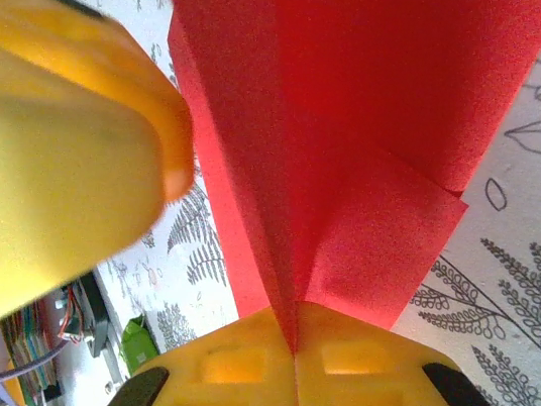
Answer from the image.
Q: Does moving the small green packet at x=137, y=346 to the image centre require decreasing its x-coordinate?
(a) no
(b) yes
A: (a)
Q: If you covered the right half of this photo with your hand, would most of the small green packet at x=137, y=346 still be visible?
(a) yes
(b) no
A: (a)
Q: Suppose someone pokes the red paper at x=352, y=64 so it slides left in the picture; does it go toward the centre or away from the centre of the frame?
(a) away from the centre
(b) toward the centre
A: (b)
Q: Where would you grab the red paper at x=352, y=64, its left or right side, to pull it out toward the nearest side edge of the image?
(a) left
(b) right
A: (b)
